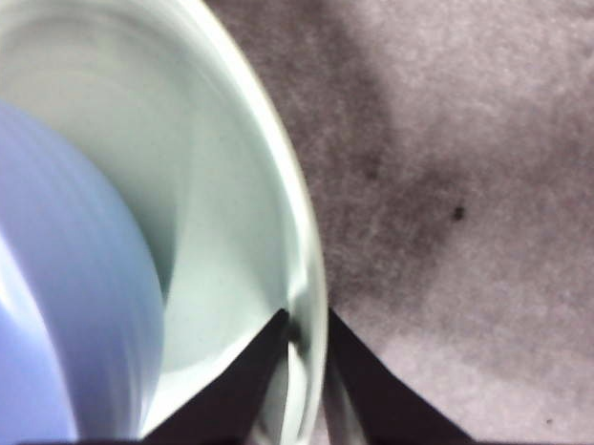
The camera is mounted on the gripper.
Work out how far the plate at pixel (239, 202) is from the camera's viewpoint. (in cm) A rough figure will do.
That's 13 cm.
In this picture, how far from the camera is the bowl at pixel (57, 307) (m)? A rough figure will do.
Maybe 0.12 m.
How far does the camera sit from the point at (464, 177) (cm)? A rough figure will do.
11 cm, roughly.
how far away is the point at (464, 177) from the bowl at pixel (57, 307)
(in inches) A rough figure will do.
It comes to 4 in.
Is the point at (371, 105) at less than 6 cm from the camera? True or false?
False
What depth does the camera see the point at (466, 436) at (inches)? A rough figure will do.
Its depth is about 3 in.
